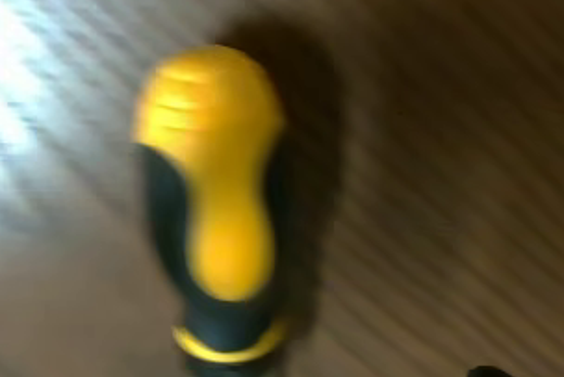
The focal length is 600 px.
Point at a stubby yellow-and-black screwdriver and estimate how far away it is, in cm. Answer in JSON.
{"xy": [208, 127], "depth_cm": 10.7}
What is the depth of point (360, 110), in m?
0.13
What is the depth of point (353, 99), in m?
0.13
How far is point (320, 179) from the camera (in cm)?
13.8
